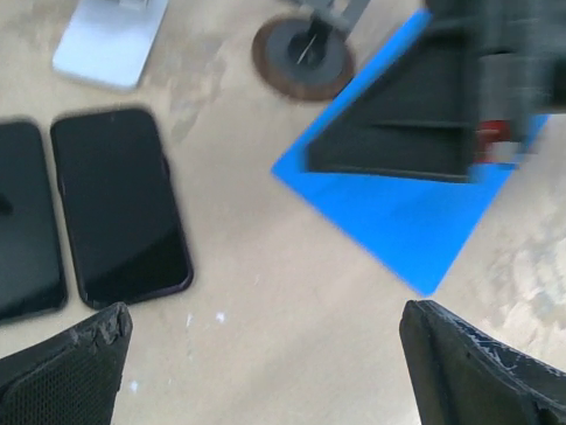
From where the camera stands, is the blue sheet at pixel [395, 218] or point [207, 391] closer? point [207, 391]
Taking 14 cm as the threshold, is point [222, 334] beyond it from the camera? Yes
